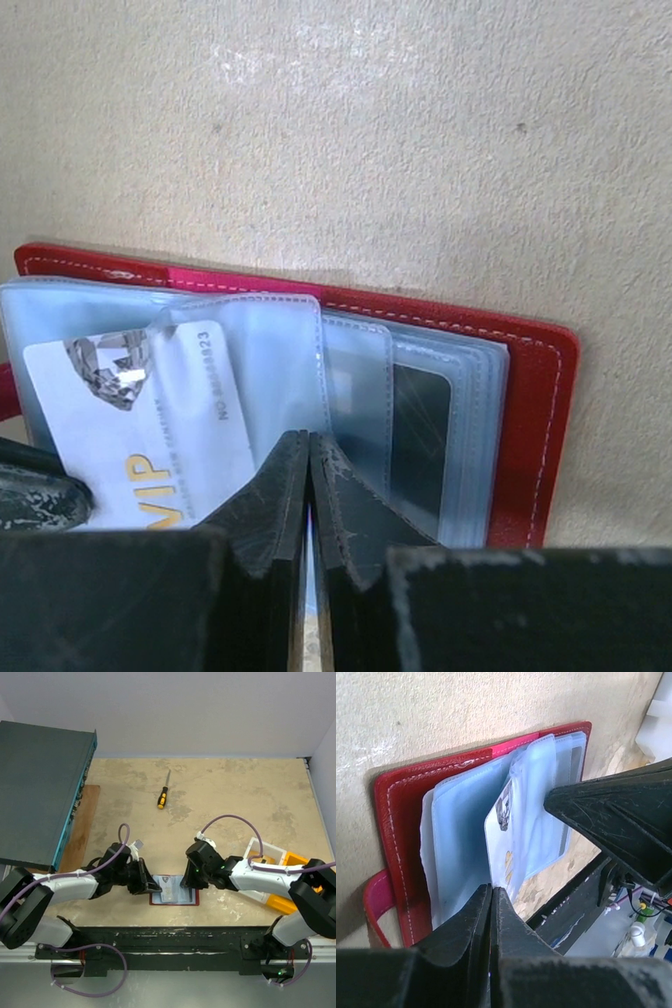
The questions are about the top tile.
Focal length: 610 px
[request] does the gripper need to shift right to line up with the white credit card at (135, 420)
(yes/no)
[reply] no
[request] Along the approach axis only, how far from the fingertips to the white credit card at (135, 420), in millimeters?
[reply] Approx. 14 millimeters.
